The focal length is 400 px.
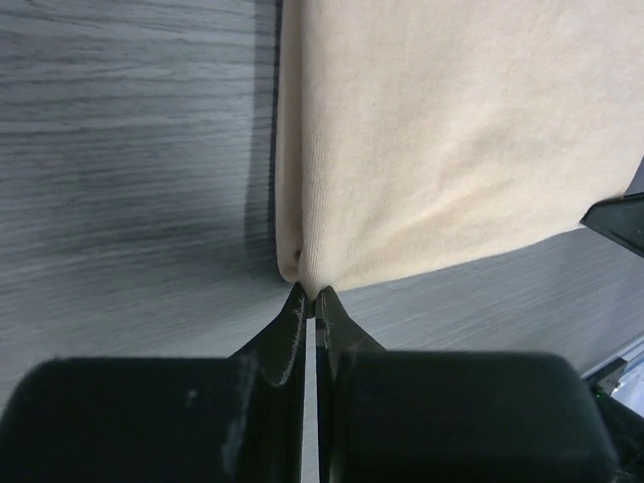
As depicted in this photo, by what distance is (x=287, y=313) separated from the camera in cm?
11.2

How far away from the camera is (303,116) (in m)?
0.122

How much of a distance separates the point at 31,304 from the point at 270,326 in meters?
0.066

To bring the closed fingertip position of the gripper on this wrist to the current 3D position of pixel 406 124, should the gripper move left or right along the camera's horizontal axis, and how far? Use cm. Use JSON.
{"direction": "right", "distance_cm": 3.3}

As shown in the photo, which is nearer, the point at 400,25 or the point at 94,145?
the point at 94,145

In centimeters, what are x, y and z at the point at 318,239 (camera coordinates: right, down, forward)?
(-0.2, -0.1, 13.8)

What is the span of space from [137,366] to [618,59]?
0.243 meters

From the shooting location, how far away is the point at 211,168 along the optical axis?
117 millimetres

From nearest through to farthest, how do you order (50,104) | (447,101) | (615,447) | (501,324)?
1. (50,104)
2. (447,101)
3. (501,324)
4. (615,447)

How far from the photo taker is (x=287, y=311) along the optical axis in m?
0.114

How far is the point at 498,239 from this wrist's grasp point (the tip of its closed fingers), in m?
0.108

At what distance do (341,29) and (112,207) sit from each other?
0.269 feet

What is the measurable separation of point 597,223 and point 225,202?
0.228m

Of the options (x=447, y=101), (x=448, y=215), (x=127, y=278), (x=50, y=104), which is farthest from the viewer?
(x=448, y=215)

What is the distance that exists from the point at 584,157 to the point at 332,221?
0.156 meters

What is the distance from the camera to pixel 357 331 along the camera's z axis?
0.318ft

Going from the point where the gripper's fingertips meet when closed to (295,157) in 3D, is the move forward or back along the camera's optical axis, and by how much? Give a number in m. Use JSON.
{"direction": "back", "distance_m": 0.022}

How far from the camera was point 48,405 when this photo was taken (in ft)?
0.100

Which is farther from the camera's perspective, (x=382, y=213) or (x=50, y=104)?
(x=382, y=213)

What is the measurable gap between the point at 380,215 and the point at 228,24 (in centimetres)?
8.1

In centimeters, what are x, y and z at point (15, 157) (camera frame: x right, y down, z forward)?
(-7.2, -2.0, 9.1)

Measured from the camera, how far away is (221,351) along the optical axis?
14.8cm

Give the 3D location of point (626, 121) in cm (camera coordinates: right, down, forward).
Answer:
(16.4, -6.6, 21.2)

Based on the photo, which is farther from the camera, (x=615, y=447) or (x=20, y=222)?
(x=615, y=447)

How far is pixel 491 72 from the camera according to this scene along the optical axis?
15.1cm

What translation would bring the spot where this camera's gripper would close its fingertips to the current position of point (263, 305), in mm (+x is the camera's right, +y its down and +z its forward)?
(-19, 5, 0)

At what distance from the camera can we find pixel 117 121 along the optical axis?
99mm
